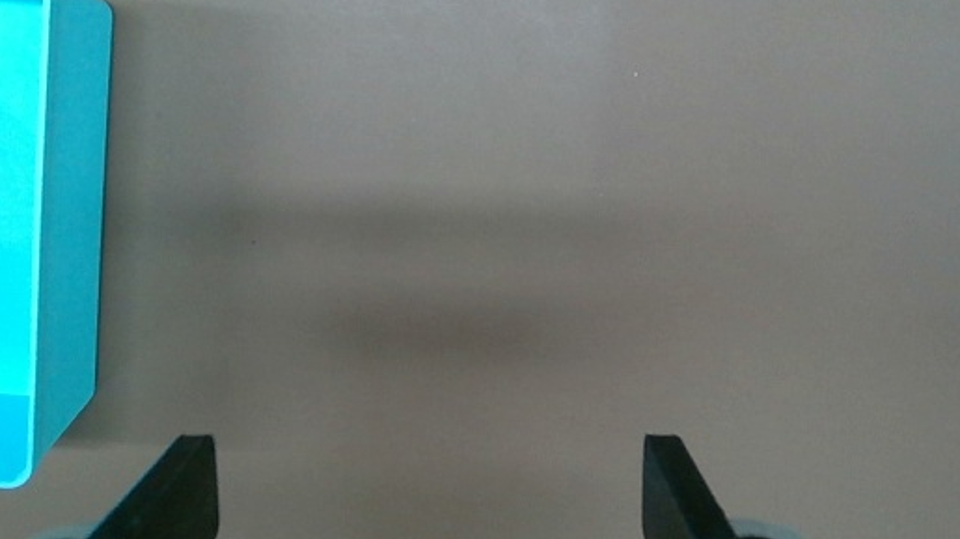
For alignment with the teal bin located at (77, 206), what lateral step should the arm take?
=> 25.4 cm to the left.
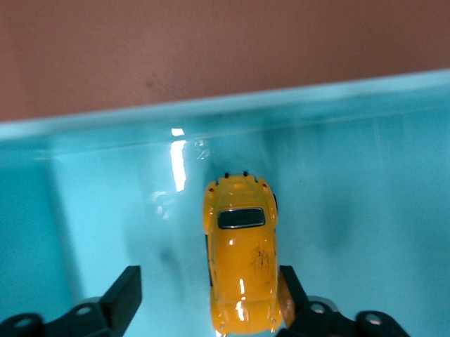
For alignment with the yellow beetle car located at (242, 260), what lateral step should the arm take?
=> 1.8 cm to the right.
